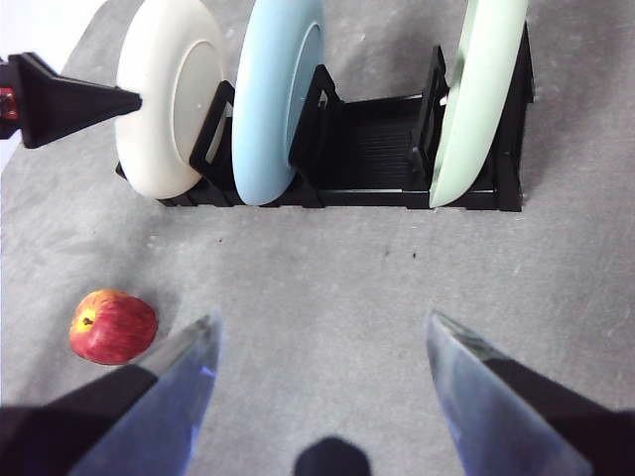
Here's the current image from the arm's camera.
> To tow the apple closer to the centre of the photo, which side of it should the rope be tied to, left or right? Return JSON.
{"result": "right"}
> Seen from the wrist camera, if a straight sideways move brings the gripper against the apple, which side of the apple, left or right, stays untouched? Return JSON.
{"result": "left"}
